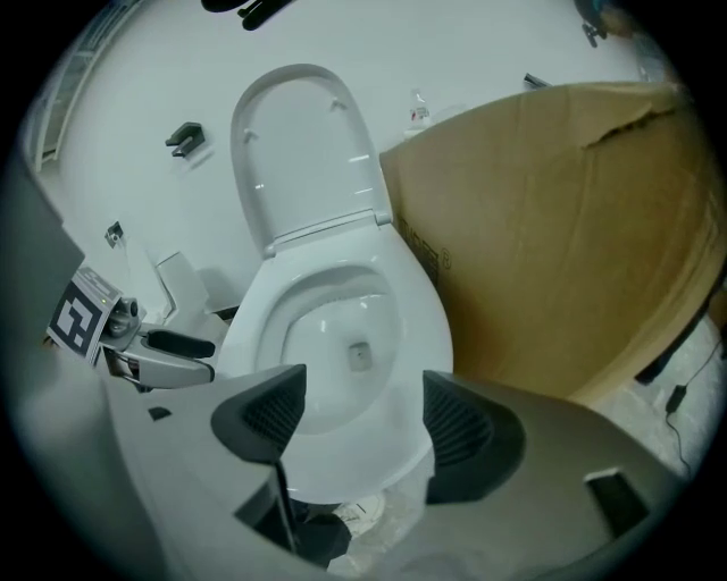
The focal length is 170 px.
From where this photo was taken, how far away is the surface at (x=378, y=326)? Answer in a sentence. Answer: The surface at (x=378, y=326) appears at a camera distance of 456 mm.
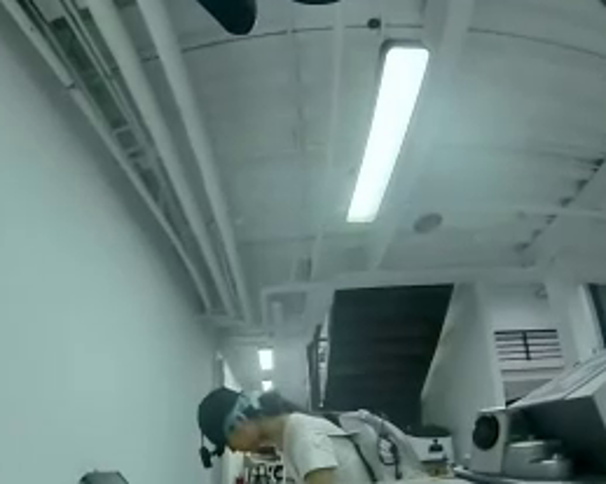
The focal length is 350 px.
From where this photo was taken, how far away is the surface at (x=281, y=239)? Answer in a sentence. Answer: The surface at (x=281, y=239) appears at a camera distance of 3116 mm.
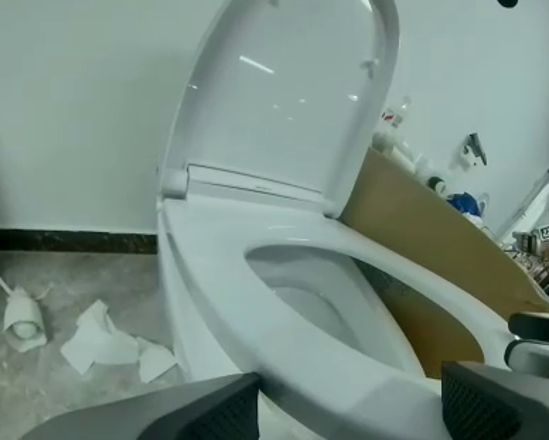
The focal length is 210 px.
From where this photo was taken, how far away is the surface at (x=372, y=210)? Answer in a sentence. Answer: The surface at (x=372, y=210) appears at a camera distance of 468 mm.
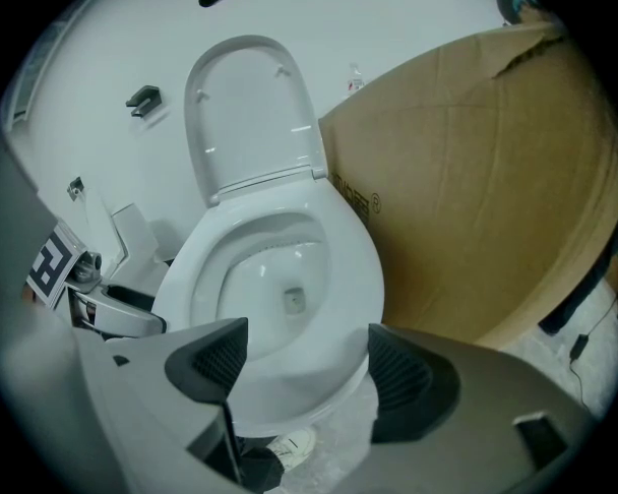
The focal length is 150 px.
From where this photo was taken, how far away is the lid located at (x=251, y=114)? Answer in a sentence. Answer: The lid located at (x=251, y=114) appears at a camera distance of 359 mm.
